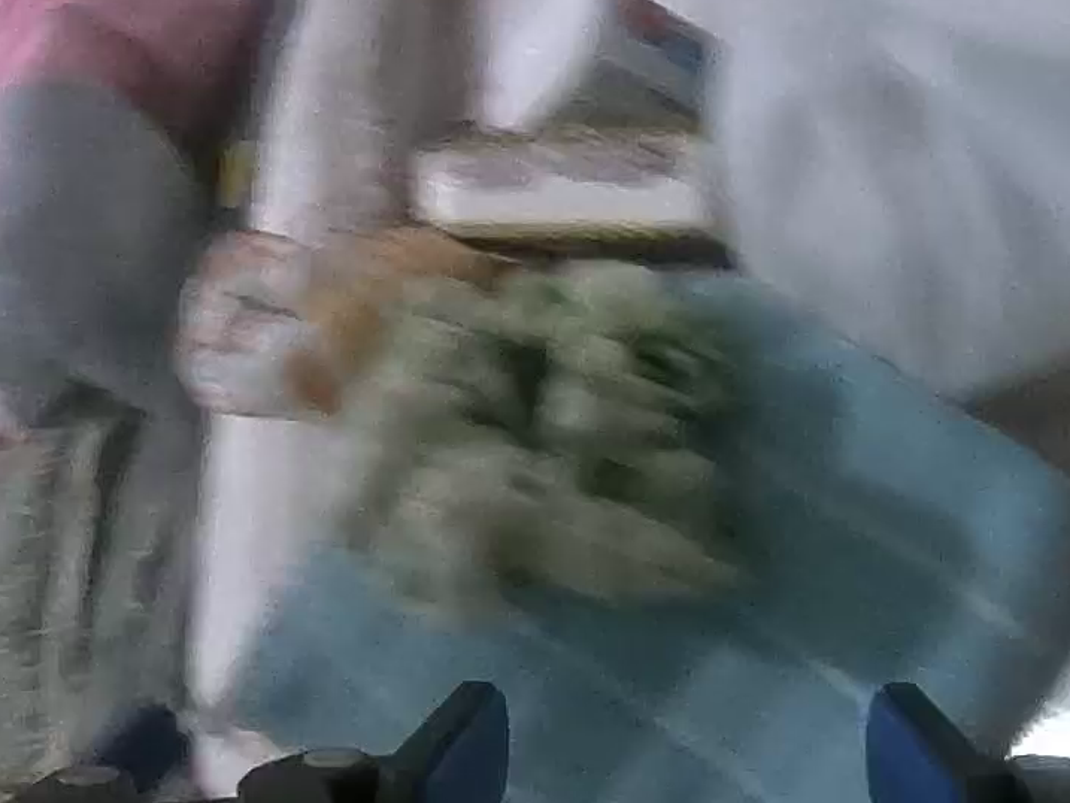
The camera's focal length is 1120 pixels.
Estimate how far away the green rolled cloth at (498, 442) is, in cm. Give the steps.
Physical size: about 6.9 cm
Edges: (348, 456), (730, 421)
Size in the image = sqrt((730 - 348)^2 + (456 - 421)^2) = 384 px
Distance = focal length * physical size / size in the image = 1120 * 6.9 / 384 = 20.1 cm
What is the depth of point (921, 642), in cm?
19.3
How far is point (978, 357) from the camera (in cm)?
18.6
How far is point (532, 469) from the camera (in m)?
0.191
